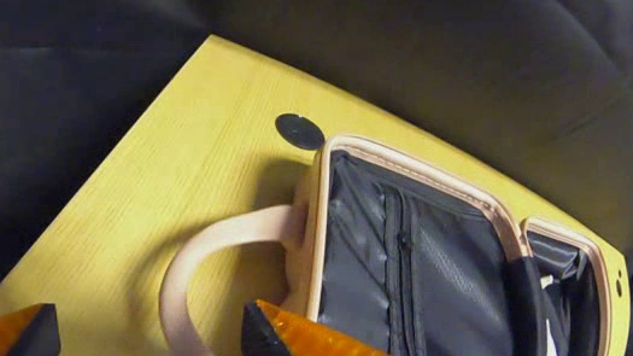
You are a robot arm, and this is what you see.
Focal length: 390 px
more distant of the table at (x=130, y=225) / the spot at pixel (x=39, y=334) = The table at (x=130, y=225).
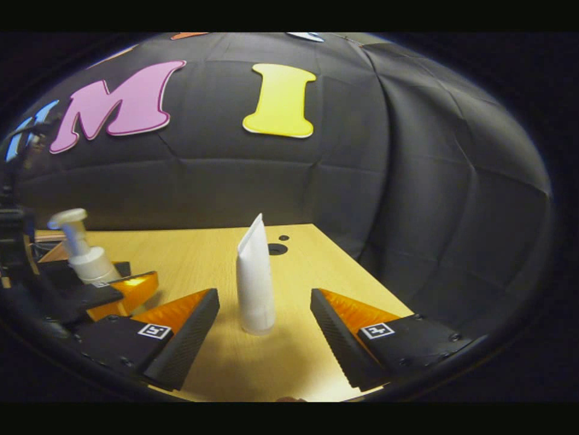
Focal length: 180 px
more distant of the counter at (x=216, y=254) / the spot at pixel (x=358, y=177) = The spot at pixel (x=358, y=177).
